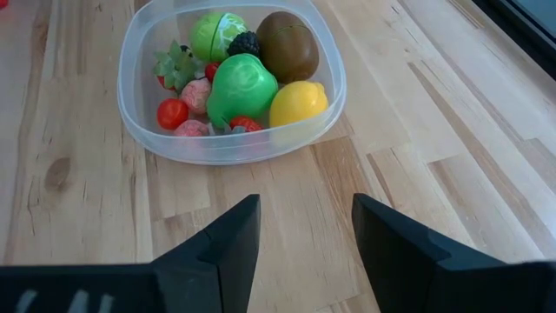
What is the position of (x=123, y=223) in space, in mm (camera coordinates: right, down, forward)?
(-114, 46, 200)

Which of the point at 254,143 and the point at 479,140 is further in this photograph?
the point at 479,140

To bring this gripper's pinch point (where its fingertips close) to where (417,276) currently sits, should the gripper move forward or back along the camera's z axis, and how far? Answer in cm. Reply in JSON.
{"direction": "back", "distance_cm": 4.5}

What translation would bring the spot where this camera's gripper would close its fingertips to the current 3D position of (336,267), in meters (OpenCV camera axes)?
(0.026, 0.056, 0.083)

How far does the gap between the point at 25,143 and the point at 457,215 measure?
34.7 centimetres

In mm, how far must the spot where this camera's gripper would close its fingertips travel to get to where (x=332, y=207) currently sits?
108

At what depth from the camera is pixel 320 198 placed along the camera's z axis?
0.21 metres

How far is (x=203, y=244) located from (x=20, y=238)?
0.680 feet

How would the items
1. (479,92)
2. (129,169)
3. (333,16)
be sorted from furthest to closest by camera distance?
(333,16) → (479,92) → (129,169)

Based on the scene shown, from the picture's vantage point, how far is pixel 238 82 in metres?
0.21

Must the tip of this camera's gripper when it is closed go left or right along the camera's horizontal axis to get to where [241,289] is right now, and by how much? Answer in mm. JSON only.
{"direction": "left", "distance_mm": 22}

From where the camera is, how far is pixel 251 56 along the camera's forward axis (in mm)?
215

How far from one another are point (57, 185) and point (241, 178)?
13.8 cm

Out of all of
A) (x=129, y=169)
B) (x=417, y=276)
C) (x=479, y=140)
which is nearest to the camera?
(x=417, y=276)

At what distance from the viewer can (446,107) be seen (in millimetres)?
265

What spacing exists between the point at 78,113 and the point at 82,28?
0.12m

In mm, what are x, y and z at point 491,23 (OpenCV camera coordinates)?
(246, -159, 331)

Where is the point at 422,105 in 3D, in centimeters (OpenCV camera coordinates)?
(13.1, -4.9, 26.5)

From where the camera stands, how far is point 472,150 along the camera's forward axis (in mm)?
242

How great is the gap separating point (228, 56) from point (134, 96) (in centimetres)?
8.2

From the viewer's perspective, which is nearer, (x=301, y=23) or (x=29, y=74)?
(x=301, y=23)

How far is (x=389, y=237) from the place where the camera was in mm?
76

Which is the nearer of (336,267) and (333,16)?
(336,267)

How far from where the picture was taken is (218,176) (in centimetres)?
22.1

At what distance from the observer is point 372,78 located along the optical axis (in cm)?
28.0

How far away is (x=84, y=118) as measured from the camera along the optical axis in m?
0.24

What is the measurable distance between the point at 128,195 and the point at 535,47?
429 mm
